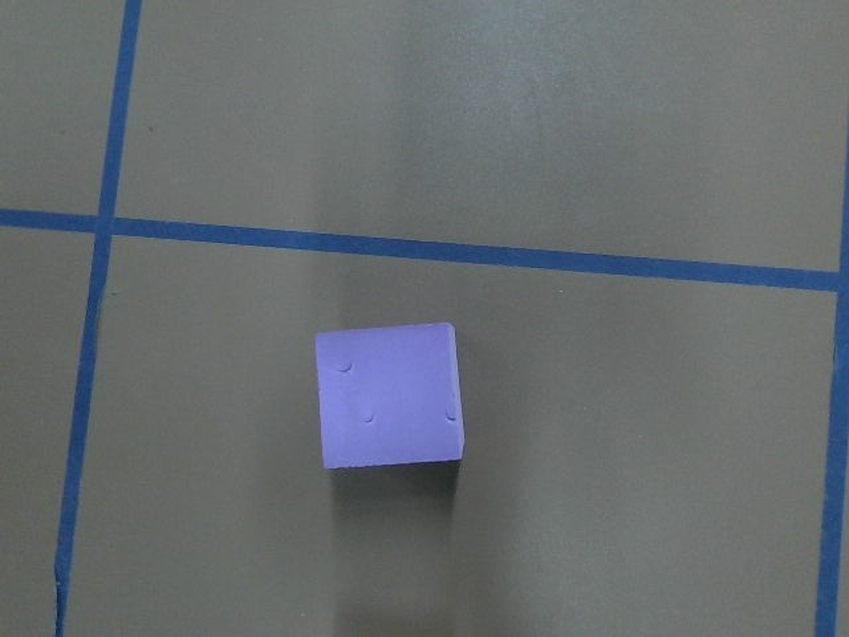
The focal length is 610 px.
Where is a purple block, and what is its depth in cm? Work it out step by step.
Position in the image: (388, 378)
Endpoints: (320, 400), (458, 390)
Size in pixels = sqrt((458 - 320)**2 + (400 - 390)**2) = 138 px
True size ~ 6.1 cm
Depth = focal length * true size / size in pixels = 610 * 6.1 / 138 = 27.0 cm
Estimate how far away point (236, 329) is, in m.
0.340
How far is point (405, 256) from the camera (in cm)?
33.4
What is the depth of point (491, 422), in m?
0.325
